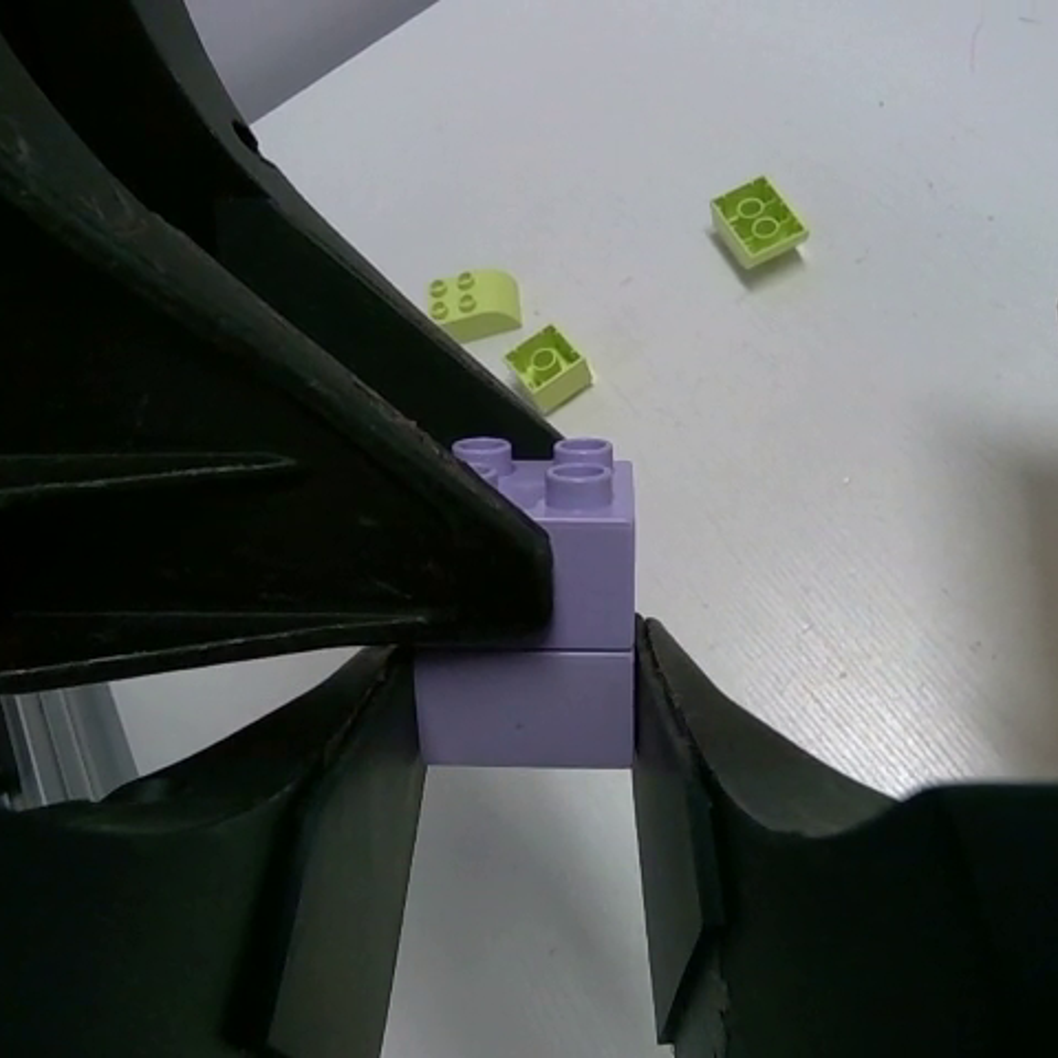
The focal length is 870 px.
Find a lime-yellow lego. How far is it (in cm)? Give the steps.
Pixel: (552, 369)
Edge pixels: (530, 337), (571, 398)
Span in pixels = √((571 - 530)² + (398 - 337)²) = 73 px
Physical span ≈ 3.8 cm
Distance from the camera = focal length · physical span / span in pixels = 870 · 3.8 / 73 = 45.3 cm
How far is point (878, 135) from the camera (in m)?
0.469
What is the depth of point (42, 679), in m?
0.104
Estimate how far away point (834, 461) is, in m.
0.394
